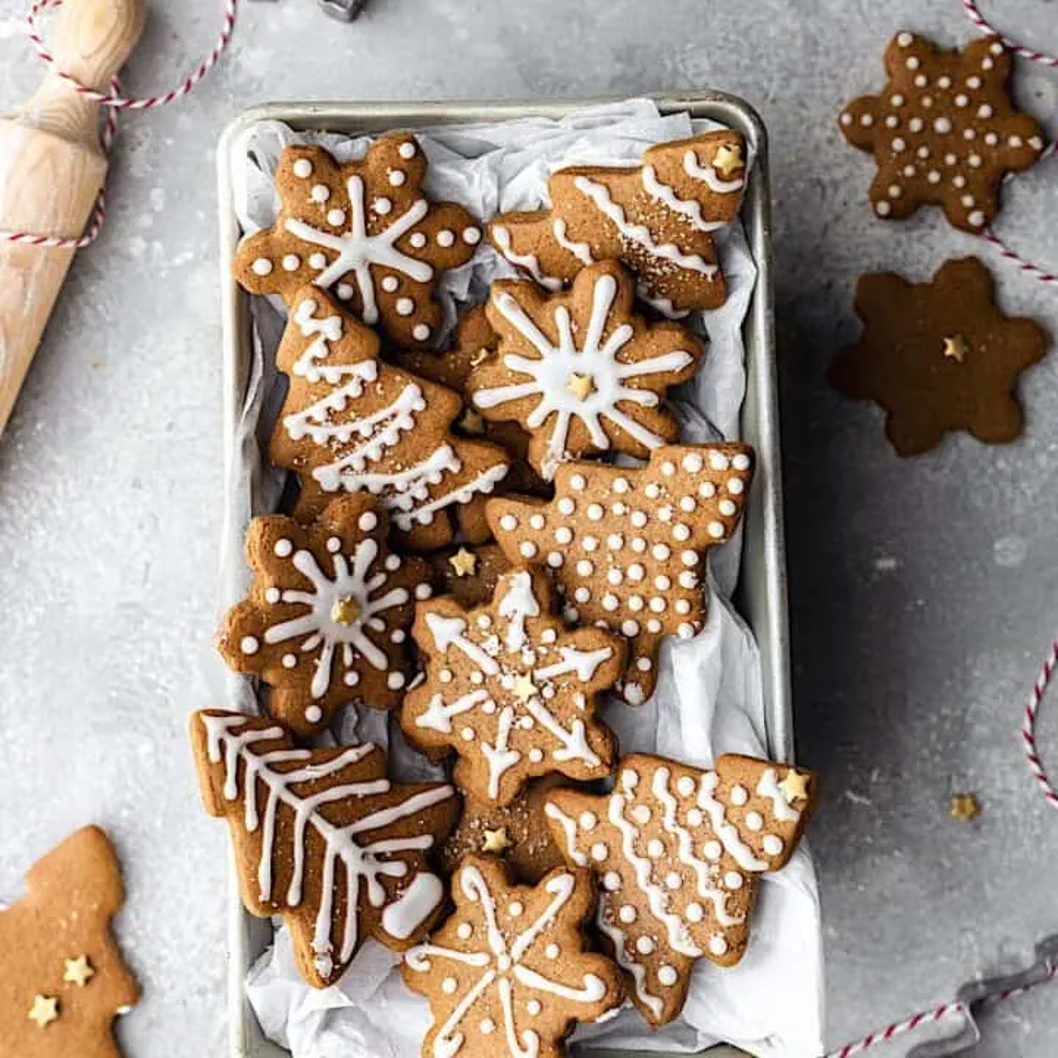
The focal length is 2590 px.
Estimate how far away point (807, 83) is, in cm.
100.6
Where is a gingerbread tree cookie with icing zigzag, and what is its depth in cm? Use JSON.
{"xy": [637, 221], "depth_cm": 88.5}
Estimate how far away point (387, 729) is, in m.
0.920
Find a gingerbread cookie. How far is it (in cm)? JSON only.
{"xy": [324, 839], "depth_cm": 87.7}
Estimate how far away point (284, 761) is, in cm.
87.6
